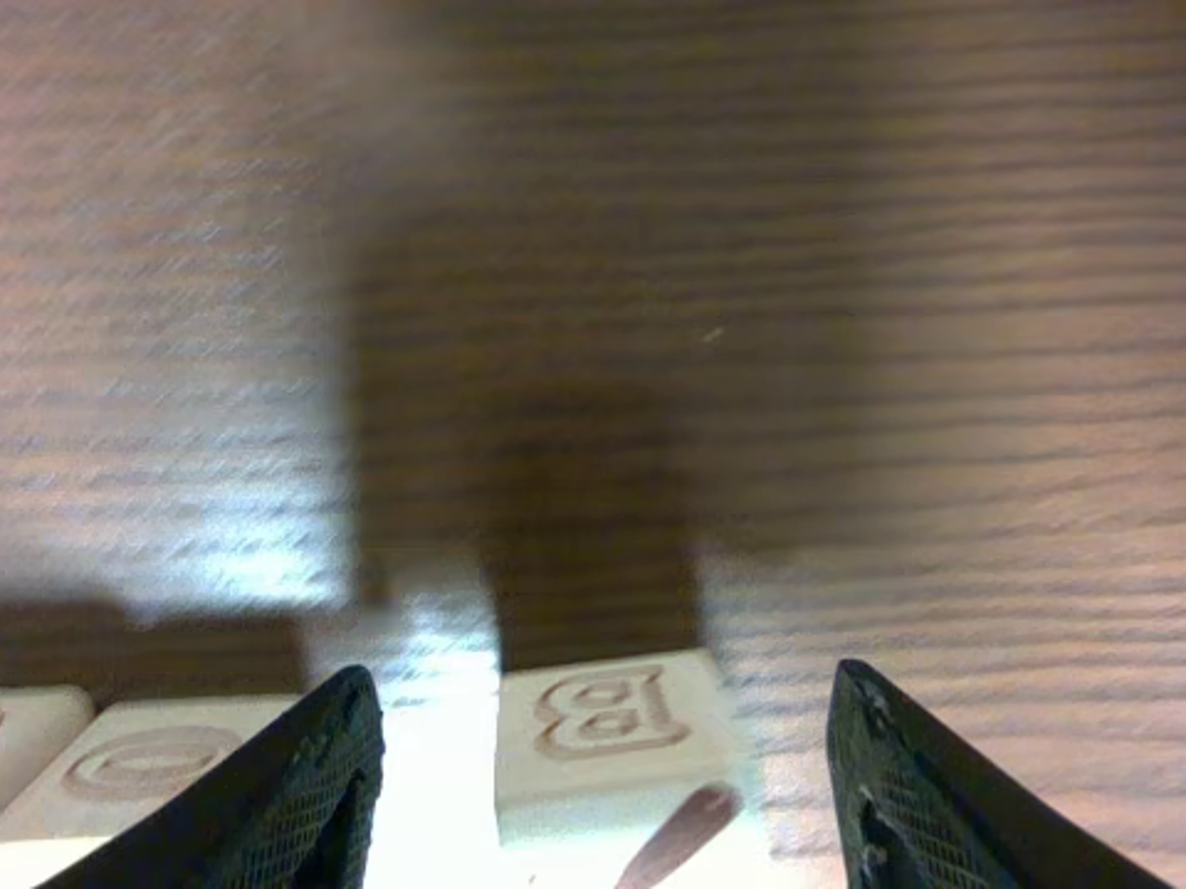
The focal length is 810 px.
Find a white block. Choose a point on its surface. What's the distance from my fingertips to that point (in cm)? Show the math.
Where the fingertips would meet: at (588, 735), depth ≈ 9.5 cm
White block: at (628, 793), depth ≈ 8.8 cm
Forward = object depth - fingertip depth = 8.8 - 9.5 = -0.7 cm
Right of the fingertips ≈ 0.4 cm
Down from the fingertips ≈ 0.4 cm
Total distance = sqrt(forward^2 + right^2 + down^2) = sqrt((-0.7)^2 + 0.4^2 + 0.4^2) = 0.9 cm
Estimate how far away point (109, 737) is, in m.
0.103
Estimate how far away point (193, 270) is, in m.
0.103
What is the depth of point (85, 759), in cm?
9.7
